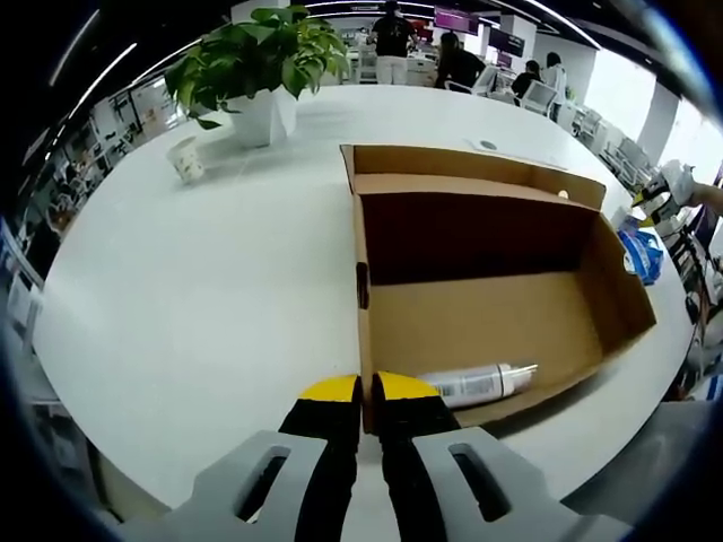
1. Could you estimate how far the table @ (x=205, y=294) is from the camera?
22.1 cm.
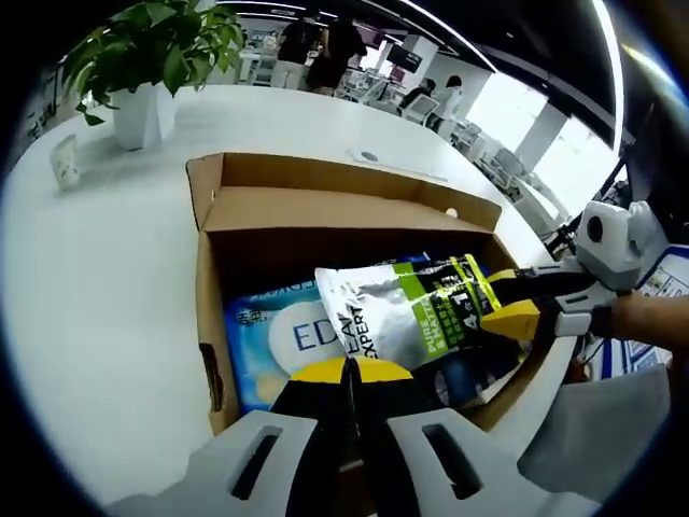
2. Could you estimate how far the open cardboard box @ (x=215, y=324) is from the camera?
9.2 cm.
